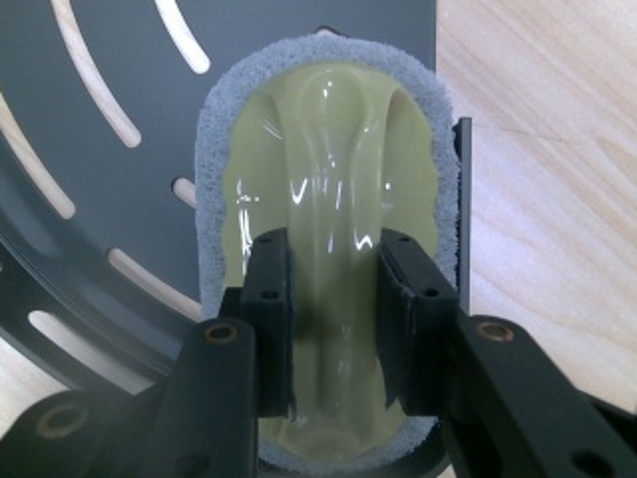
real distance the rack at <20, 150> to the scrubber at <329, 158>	5.7 inches.
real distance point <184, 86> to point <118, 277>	3.2 inches.
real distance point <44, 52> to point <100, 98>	1.1 inches.
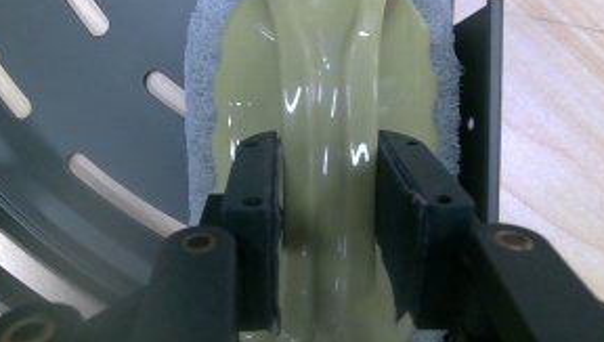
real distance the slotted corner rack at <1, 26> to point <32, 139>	1.6 inches.
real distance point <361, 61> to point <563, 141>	3.9 inches.
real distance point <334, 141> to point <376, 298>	1.4 inches.
